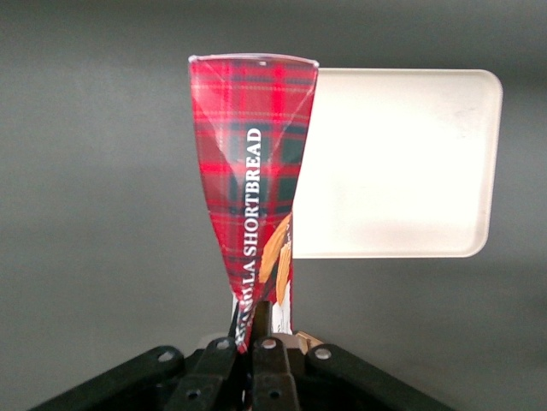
Input: depth of the point at (126, 20)
Output: 44 centimetres
Input: depth of the box at (252, 180)
Output: 11 centimetres
Input: depth of the cream-white tray at (402, 163)
Output: 47 centimetres
Input: depth of the point at (508, 126)
Output: 47 centimetres
Input: depth of the point at (468, 223)
Output: 49 centimetres
Input: depth of the point at (335, 224)
Output: 49 centimetres
Input: Give me the range from the camera to the point at (491, 359).
Output: 52 centimetres
